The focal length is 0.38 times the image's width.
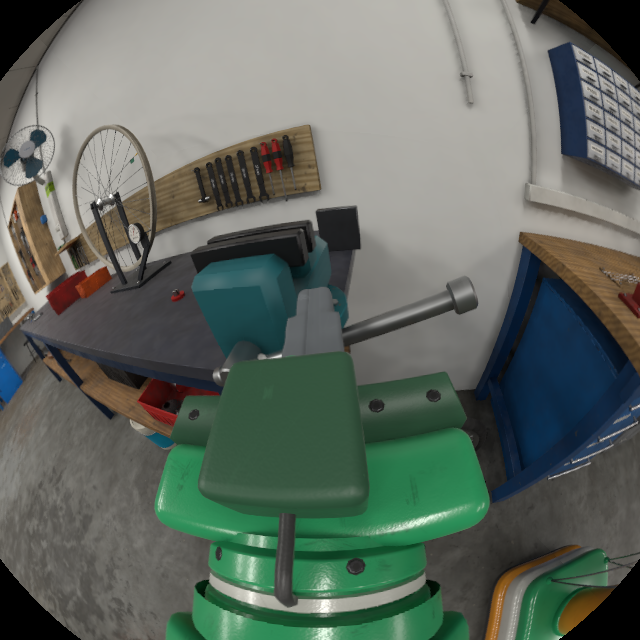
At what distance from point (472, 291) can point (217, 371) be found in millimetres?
211

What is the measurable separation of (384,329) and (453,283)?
0.158ft

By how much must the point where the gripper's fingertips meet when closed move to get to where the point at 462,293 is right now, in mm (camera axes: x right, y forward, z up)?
(77, -47, 5)

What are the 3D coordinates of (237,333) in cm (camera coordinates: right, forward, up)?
(-7.6, 21.2, -1.2)

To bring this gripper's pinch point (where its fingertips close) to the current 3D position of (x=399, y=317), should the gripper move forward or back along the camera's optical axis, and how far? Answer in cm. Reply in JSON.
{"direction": "back", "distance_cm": 2.6}

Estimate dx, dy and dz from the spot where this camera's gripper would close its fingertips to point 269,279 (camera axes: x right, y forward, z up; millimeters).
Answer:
(-37, 20, 22)

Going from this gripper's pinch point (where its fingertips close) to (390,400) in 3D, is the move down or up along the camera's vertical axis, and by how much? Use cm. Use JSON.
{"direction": "down", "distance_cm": 3.3}

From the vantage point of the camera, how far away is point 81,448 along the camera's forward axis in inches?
39.60

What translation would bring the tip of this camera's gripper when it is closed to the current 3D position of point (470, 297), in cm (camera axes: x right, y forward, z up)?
(8.1, -4.9, 0.3)

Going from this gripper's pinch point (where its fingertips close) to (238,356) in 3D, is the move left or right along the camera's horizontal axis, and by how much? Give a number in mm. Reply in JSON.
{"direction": "left", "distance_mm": 69}

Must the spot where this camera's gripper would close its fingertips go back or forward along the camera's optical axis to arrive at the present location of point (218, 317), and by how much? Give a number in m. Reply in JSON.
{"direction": "forward", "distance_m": 0.047}

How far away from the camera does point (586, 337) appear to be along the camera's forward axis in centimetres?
37.6

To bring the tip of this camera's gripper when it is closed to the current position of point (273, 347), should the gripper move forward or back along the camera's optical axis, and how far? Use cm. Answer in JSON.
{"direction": "forward", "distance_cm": 5.6}

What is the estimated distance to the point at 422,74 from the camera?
0.388m

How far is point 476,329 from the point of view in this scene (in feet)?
2.916

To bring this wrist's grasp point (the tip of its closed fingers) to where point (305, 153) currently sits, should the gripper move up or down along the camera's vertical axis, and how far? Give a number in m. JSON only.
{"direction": "up", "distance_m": 0.496}

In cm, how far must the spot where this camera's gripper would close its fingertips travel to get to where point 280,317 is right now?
5.1

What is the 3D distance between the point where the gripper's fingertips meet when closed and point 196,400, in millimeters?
100

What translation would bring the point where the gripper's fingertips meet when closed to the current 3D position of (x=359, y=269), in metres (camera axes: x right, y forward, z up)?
(0.144, 0.687, 0.173)
